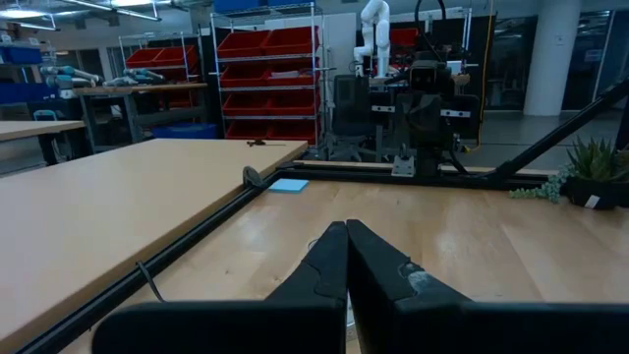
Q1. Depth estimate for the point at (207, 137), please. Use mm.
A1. Around 3477 millimetres.

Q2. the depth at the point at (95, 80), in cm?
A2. Around 355.2 centimetres.

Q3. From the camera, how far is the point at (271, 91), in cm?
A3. Around 355.9 centimetres.

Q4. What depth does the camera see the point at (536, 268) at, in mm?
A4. Around 409 millimetres.

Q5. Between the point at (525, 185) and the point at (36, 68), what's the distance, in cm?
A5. Around 525.3 centimetres.

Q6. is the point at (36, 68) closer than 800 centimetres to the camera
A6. Yes.

